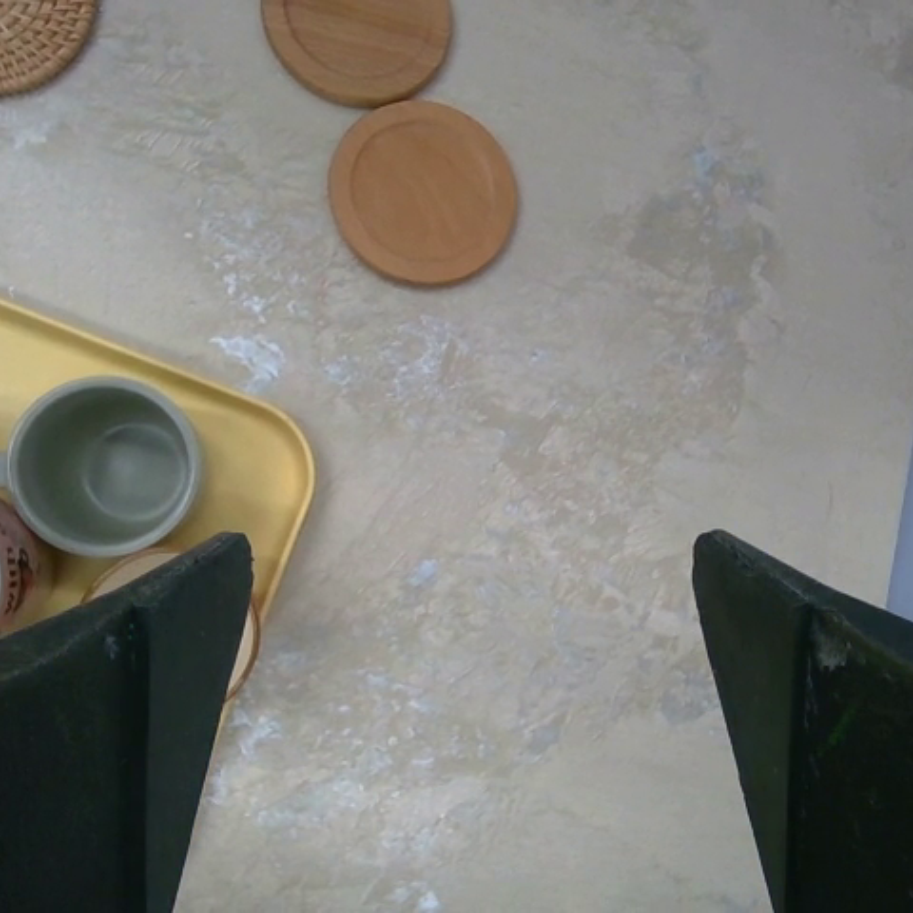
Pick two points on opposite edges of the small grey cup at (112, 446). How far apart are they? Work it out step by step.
True span ≈ 6.6 cm
Edges: (62, 548), (144, 384)
Apparent span = sqrt((144 - 62)^2 + (548 - 384)^2) = 183 px
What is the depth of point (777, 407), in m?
0.392
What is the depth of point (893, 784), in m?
0.079
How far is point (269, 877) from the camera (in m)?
0.326
